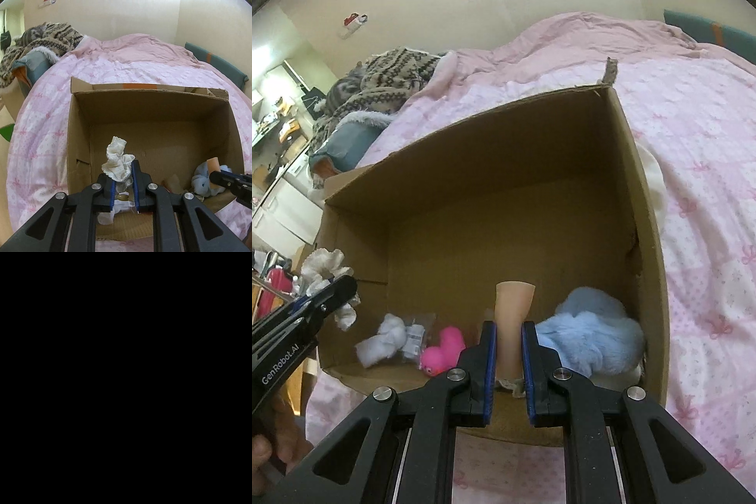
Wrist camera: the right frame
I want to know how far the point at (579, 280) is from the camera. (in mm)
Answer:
185 mm
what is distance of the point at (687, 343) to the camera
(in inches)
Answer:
5.6 in
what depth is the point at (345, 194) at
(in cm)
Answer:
19.7 cm
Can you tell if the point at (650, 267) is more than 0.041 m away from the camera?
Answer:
Yes
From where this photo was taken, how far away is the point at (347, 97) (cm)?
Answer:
63.6 cm
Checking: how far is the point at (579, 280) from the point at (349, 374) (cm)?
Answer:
22.7 cm
